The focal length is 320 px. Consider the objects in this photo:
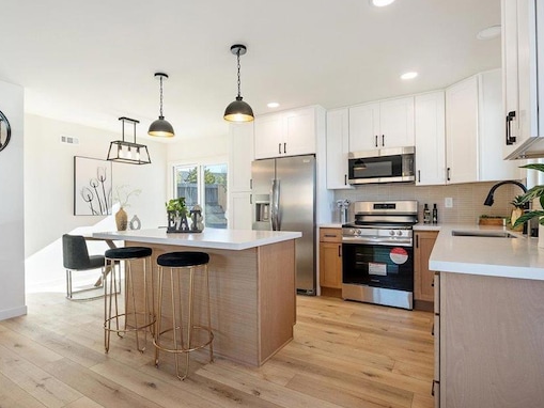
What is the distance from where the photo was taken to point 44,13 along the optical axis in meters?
2.05

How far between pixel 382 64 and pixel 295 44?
3.07 feet

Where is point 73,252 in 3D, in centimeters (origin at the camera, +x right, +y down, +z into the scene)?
(-241, 59, 364)

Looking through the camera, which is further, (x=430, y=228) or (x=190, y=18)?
(x=430, y=228)

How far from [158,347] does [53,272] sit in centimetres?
339

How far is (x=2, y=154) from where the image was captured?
10.1ft

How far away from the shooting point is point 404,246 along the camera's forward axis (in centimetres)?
353

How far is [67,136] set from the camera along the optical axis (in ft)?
15.3

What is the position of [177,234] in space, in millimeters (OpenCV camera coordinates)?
(-806, 260, 2626)

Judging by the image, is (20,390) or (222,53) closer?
(20,390)

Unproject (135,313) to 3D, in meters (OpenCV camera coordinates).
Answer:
(-1.12, 0.90, 2.49)

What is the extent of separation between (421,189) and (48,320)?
447 centimetres

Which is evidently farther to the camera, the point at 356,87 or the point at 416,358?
the point at 356,87

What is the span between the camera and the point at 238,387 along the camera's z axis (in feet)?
6.39

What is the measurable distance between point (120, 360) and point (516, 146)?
2.73 m

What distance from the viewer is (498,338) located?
1228 mm

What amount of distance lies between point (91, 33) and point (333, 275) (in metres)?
3.44

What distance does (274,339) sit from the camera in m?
2.40

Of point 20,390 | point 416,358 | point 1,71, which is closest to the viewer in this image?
point 20,390

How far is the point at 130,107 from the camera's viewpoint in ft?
13.2

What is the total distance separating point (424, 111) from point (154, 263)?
3375 mm

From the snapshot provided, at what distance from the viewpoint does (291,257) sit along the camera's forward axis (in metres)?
2.68

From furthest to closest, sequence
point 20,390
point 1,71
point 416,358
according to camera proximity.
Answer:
1. point 1,71
2. point 416,358
3. point 20,390
